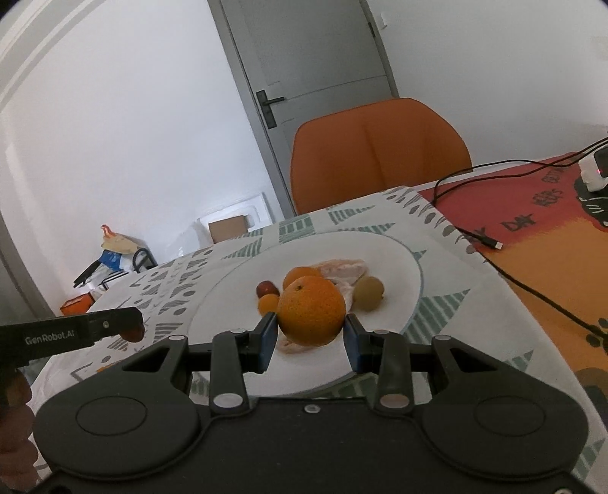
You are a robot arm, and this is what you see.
checking depth order, the plate at <402, 258> or pixel <510, 58> nearer the camera?

plate at <402, 258>

What's the range from the camera to pixel <413, 71>? Report lengths in cm. No need to be exact. Leave out the unit.

117

what depth is pixel <152, 287> at
Report lengths in cm. No need to be exact. Leave out the unit.

45

Depth to pixel <151, 35>, please. Report lengths in cm. No need to be exact. Leave out the unit.

117

What's the z-distance of pixel <216, 161> from the camera? Report lengths in cm. No need to be exact. Leave out the unit.

160

